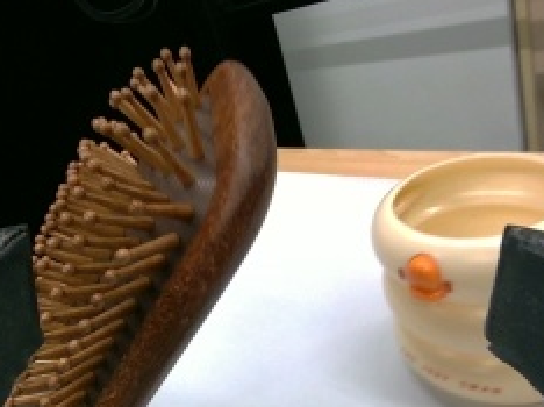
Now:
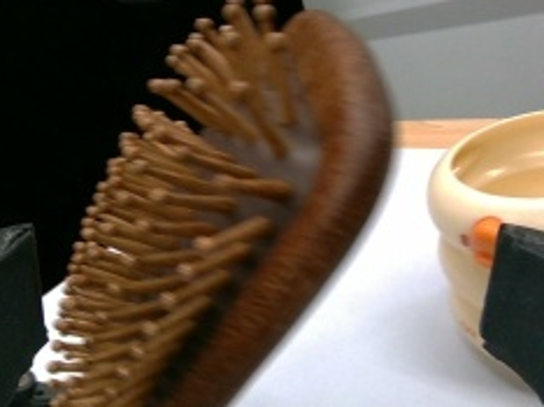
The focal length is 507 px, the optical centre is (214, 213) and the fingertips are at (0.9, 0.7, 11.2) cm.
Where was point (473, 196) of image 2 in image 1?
[409, 233]
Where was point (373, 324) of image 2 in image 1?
[325, 347]
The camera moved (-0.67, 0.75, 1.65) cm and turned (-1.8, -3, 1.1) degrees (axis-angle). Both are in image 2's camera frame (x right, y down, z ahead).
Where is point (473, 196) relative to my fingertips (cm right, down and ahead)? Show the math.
Same point in image 1: (409, 233)
Lens distortion: small
Corrected for the turn = (409, 233) rotated by (1.8, 3, -1.1) degrees = (440, 213)
Shift in x = 440 − 473 = -33 px
Pixels from centre = 440 − 214 = 226 px
Depth = (focal length × move right − pixels from centre × move ahead) ÷ shift = (507 × (-0.67) − 226 × 1.65) ÷ (-33) = (-339.69 − 372.9) ÷ (-33) = -712.59 ÷ (-33) = 21.6 cm
Right of the camera = (x − centre x) × depth ÷ focal length = (473 − 214) × 21.6 ÷ 507 = 11.0 cm
Down from the camera = (y − centre y) × depth ÷ focal length = (196 − 213) × 21.6 ÷ 507 = -0.7 cm
Offset = (right, down, depth) − fingertips = (11.0, -0.7, 21.6) − (0.9, 0.7, 11.2) = (10.1, -1.4, 10.4) cm
Is that point where the fingertips would close? no
